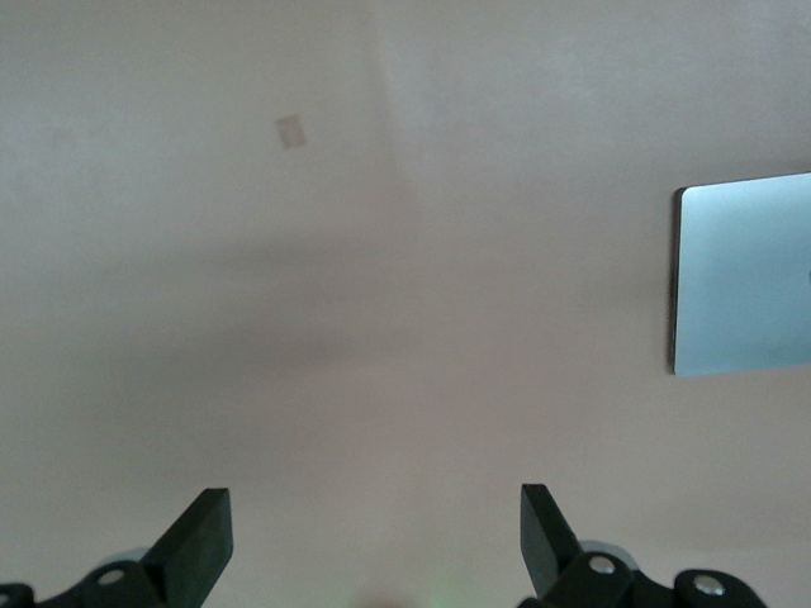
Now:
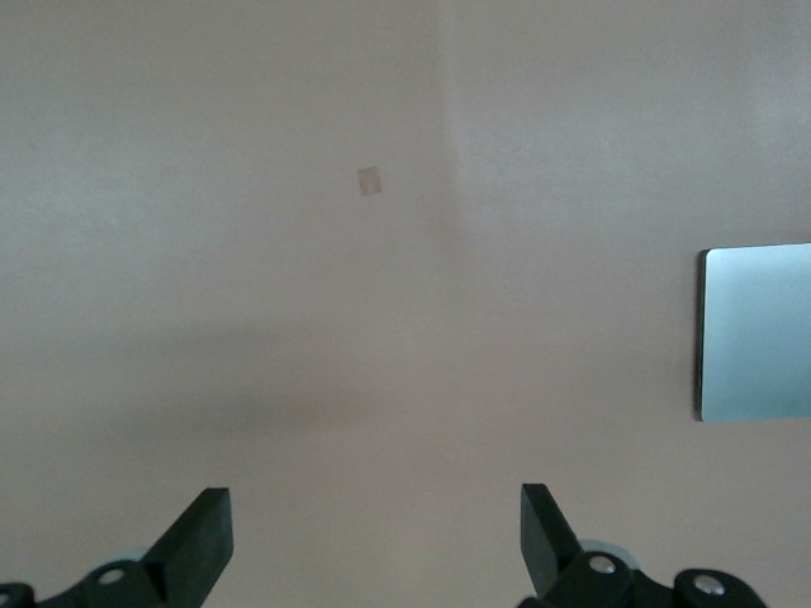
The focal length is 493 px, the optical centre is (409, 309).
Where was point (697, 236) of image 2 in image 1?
[674, 172]
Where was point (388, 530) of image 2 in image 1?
[351, 495]
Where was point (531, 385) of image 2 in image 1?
[489, 347]
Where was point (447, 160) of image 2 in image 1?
[378, 100]
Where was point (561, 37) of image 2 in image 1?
out of view
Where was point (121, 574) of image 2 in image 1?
on the gripper
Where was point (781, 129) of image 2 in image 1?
[778, 34]
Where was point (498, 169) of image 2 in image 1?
[438, 107]
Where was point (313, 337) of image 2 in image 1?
[250, 309]
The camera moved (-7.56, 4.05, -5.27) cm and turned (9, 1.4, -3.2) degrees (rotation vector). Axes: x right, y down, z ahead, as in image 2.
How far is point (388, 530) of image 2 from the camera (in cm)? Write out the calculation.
Same point in image 1: (351, 495)
Lens distortion: small
Without the rotation = (351, 495) rotated by (-9, -1.4, 3.2) degrees = (320, 586)
Parallax in x = 320 - 388 = -68 px
Pixels from centre = 320 - 409 = -89 px
Depth = (focal length * move right - pixels from centre * move ahead) / parallax = (493 * (-7.56) - (-89) * (-5.27)) / (-68) = (-3727.08 - 469.03) / (-68) = -4196.11 / (-68) = 61.7 cm
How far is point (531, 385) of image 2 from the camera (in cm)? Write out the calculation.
Same point in image 1: (489, 347)
Lens distortion: small
Without the rotation = (489, 347) rotated by (-9, -1.4, 3.2) degrees = (474, 430)
Parallax in x = 474 - 531 = -57 px
Pixels from centre = 474 - 409 = 65 px
Depth = (focal length * move right - pixels from centre * move ahead) / parallax = (493 * (-7.56) - 65 * (-5.27)) / (-57) = (-3727.08 - (-342.55)) / (-57) = -3384.53 / (-57) = 59.4 cm
